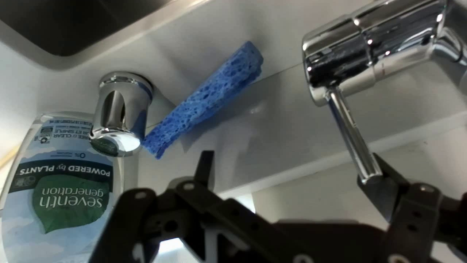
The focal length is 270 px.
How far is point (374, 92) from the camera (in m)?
0.215
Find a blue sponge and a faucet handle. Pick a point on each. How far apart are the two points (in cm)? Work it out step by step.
Blue sponge: at (239, 71), depth ≈ 17.6 cm
Faucet handle: at (125, 92), depth ≈ 22.6 cm
Difference in the image plane ≈ 9.5 cm
Depth difference = 22.6 - 17.6 = 5.0 cm
Total distance = sqrt(difference in the image plane^2 + depth difference^2) = sqrt(9.5^2 + 5.0^2) = 10.7 cm
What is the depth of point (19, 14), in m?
0.215
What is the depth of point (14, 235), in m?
0.189
